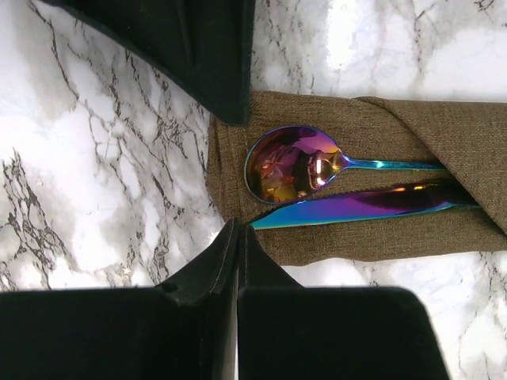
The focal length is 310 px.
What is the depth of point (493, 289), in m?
0.208
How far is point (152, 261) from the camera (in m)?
0.187
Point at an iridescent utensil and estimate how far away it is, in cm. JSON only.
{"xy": [440, 194], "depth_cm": 16.2}
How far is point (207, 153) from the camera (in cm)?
17.2
